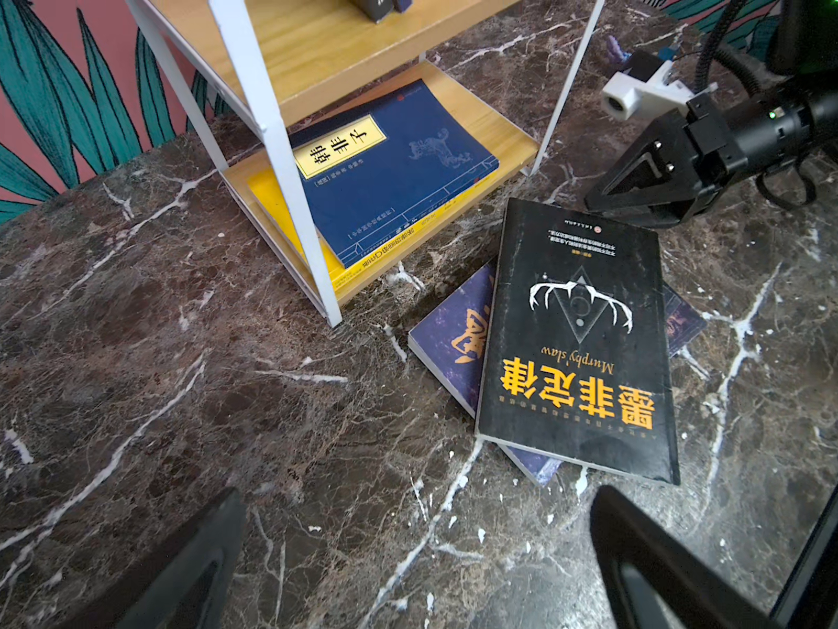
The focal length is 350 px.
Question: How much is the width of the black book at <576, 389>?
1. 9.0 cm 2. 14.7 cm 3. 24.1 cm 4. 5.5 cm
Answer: 2. 14.7 cm

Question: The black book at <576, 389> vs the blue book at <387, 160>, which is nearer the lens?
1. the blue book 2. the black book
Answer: 2. the black book

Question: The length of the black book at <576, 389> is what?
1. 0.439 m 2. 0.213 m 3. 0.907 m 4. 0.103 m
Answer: 2. 0.213 m

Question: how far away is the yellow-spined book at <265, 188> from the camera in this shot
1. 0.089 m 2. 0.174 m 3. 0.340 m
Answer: 3. 0.340 m

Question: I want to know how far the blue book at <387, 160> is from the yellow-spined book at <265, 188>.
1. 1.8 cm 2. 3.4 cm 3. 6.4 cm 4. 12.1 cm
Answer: 4. 12.1 cm

